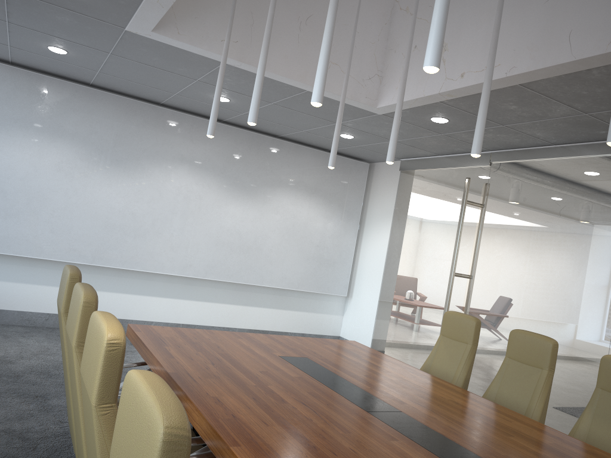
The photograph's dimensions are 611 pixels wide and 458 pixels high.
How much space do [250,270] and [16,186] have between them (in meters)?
3.62

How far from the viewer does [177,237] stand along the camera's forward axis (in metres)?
8.13

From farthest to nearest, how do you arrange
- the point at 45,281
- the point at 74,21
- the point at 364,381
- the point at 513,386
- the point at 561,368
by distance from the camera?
the point at 45,281, the point at 561,368, the point at 74,21, the point at 513,386, the point at 364,381

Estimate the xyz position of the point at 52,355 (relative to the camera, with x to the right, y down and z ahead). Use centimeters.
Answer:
(-297, 149, 623)

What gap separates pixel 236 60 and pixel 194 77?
110 centimetres

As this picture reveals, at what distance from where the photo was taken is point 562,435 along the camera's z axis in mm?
3335

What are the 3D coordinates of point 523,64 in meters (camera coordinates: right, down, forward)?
(1.79, -1.36, 4.35)

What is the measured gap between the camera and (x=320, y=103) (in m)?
3.12

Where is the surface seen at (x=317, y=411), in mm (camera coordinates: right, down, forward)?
(65, 1019, 2947)

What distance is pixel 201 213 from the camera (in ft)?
27.2

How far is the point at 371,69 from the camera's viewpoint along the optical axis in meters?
6.06

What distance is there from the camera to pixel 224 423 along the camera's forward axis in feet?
8.28

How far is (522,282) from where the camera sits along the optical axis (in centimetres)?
657

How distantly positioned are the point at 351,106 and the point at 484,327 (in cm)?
337

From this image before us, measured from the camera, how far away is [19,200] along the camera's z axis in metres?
7.09

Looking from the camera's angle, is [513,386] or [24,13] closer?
[513,386]

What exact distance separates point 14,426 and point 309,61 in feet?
14.3

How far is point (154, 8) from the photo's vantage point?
432 centimetres

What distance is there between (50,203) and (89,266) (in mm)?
1088

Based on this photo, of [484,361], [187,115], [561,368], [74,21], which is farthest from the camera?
[187,115]

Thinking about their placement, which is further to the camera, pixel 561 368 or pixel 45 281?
pixel 45 281

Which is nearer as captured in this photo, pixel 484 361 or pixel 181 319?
pixel 484 361

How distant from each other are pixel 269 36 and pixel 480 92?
2149 mm
